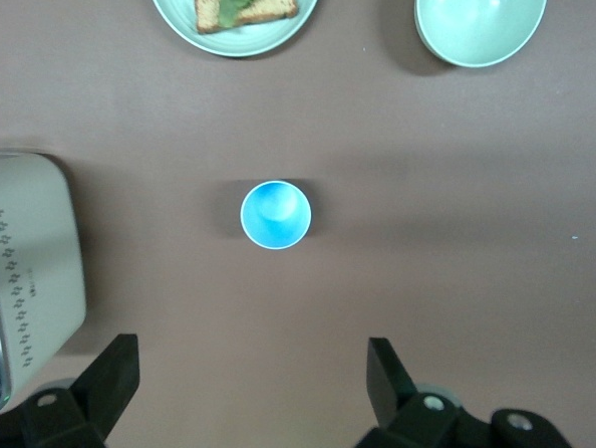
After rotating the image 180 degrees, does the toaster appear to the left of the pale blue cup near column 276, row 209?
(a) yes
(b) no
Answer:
b
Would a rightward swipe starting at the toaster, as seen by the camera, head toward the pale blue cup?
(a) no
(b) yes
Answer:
b
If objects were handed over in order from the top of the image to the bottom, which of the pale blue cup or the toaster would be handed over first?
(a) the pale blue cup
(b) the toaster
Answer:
a
